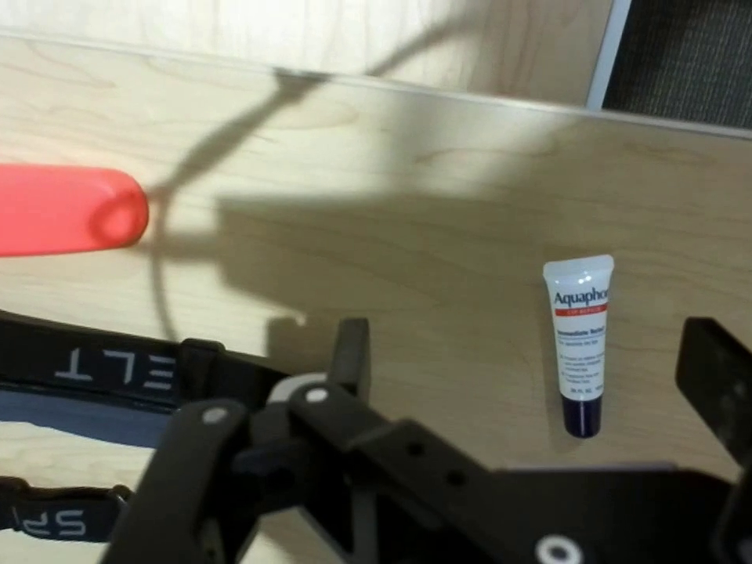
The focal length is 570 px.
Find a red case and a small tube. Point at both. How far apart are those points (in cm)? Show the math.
Red case: at (32, 209), depth: about 25.1 cm
Small tube: at (580, 345), depth: about 24.4 cm
Difference across the image: about 24.4 cm
Depth difference = 25.1 - 24.4 = 0.7 cm
Distance = sqrt(difference across the image^2 + depth difference^2) = sqrt(24.4^2 + 0.7^2) = 24.4 cm
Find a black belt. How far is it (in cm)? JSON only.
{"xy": [103, 364], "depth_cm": 26.1}
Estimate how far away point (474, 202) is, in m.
0.243
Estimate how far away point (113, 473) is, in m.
0.313
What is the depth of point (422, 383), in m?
0.277
